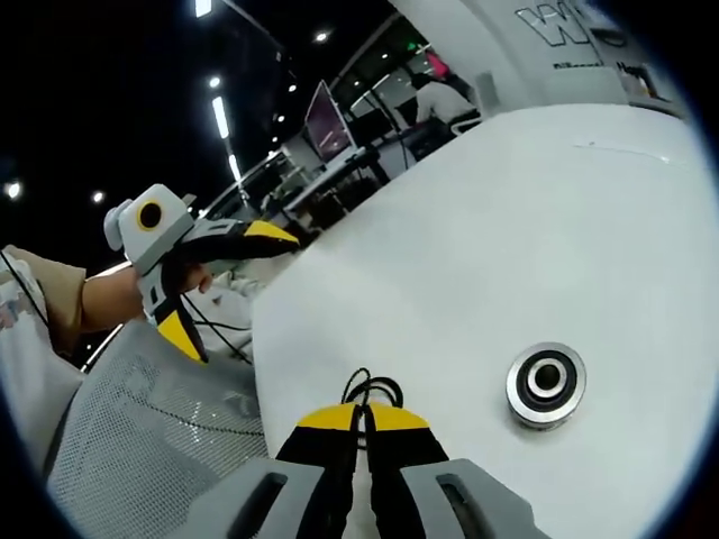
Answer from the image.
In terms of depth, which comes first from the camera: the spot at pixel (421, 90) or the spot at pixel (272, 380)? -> the spot at pixel (272, 380)
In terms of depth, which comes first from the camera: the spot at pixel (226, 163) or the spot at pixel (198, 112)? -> the spot at pixel (198, 112)
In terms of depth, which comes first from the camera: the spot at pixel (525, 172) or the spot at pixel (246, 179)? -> the spot at pixel (525, 172)
